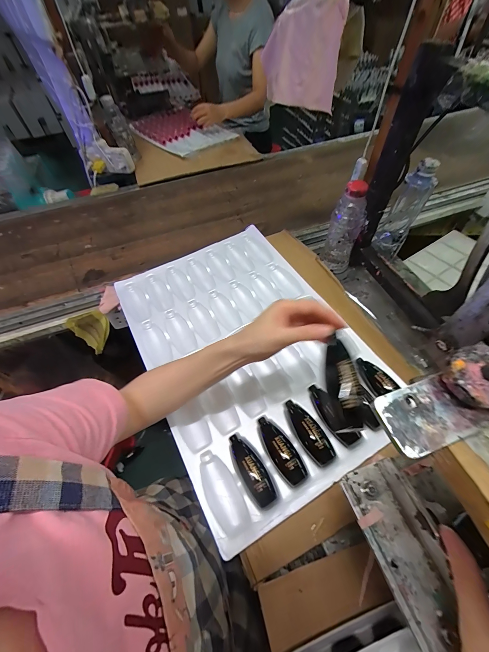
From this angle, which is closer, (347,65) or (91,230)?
(347,65)

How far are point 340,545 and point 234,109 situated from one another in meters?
1.41

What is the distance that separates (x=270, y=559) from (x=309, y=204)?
90.1cm

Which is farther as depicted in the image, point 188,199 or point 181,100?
point 181,100

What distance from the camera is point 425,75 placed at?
365 millimetres

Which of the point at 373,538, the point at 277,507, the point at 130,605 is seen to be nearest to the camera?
the point at 130,605

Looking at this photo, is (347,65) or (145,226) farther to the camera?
(145,226)

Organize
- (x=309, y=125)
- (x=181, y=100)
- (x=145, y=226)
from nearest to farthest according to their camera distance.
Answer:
(x=145, y=226) → (x=181, y=100) → (x=309, y=125)

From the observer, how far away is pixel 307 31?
14.96 inches

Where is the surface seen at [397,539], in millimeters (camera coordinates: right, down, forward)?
(137, 190, 239)

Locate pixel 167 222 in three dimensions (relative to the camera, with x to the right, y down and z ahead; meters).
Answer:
(-0.251, -0.335, 0.867)

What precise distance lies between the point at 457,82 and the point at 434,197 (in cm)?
64.3

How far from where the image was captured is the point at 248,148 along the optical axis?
103.6 cm

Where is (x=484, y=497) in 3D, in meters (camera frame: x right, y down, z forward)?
(0.112, 0.080, 0.125)

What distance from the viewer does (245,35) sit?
1.07 m

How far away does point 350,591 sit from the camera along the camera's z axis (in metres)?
0.33

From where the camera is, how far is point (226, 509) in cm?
38.4

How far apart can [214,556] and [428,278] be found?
34.40 inches

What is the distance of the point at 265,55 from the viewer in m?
0.46

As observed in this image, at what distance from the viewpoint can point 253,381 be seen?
0.47 meters

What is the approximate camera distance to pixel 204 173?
100.5cm

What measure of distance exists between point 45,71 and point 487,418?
141.8 cm

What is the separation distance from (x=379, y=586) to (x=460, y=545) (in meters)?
0.20
